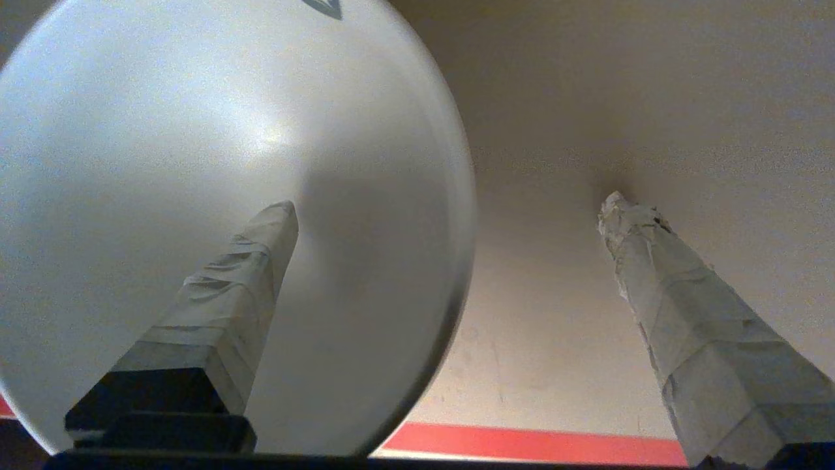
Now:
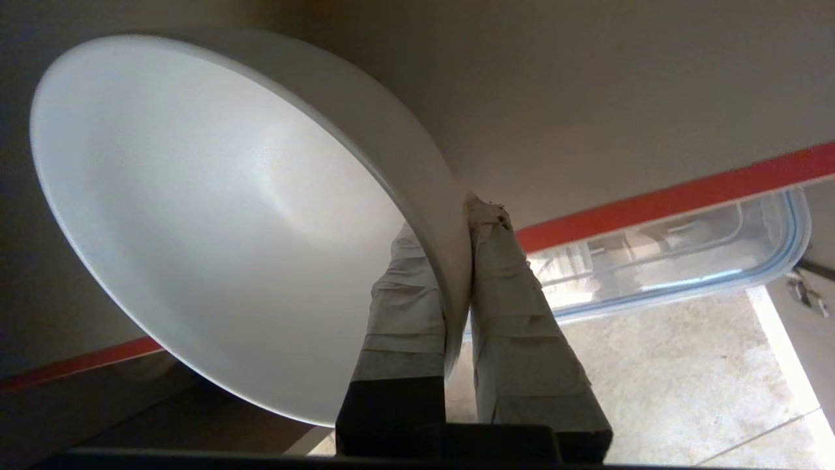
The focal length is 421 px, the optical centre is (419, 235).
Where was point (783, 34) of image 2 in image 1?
out of view
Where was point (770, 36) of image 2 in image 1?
out of view
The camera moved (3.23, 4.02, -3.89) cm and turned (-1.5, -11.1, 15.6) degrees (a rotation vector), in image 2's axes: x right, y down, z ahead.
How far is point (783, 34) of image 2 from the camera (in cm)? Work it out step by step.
Match in image 1: out of view, so can't triangulate
Depth by eye ≈ 11.8 cm
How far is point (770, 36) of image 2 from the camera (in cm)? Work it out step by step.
Match in image 1: out of view, so can't triangulate
Depth by eye ≈ 11.9 cm
